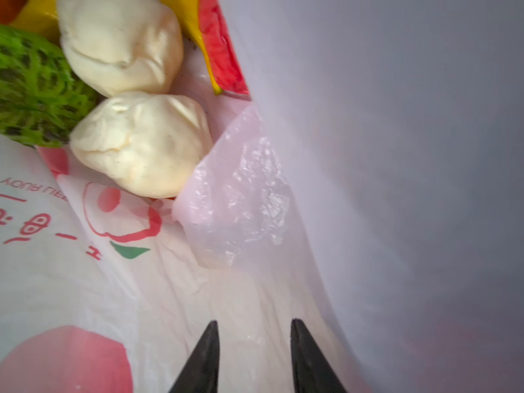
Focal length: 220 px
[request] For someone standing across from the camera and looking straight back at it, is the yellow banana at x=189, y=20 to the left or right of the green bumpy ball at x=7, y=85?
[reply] Left.
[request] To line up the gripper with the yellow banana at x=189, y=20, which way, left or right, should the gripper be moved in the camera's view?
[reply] Left.
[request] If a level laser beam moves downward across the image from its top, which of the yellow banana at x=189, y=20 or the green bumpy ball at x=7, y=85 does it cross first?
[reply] The yellow banana.
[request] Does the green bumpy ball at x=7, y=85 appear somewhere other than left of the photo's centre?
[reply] No.
